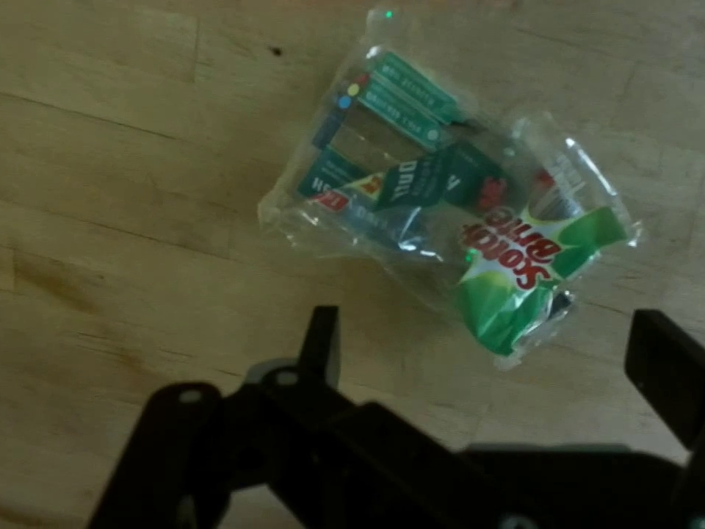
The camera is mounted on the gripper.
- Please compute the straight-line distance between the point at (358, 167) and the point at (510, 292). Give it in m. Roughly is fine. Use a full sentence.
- In the real scene, the point at (358, 167) and the point at (510, 292) are separated by 0.08 m, point to point.
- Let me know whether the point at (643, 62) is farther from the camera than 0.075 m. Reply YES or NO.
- YES.
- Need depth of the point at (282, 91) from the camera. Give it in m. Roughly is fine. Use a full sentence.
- In camera coordinates, the point at (282, 91) has a depth of 0.21 m.
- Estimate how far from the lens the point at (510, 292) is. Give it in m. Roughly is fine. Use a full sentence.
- The distance from the camera to the point at (510, 292) is 0.20 m.
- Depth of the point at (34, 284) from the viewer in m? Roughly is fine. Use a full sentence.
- The distance from the camera to the point at (34, 284) is 0.26 m.
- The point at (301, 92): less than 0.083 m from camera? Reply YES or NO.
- NO.
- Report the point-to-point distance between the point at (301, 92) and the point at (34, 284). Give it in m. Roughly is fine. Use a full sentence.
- A string stretched from the point at (301, 92) to the point at (34, 284) would measure 0.16 m.
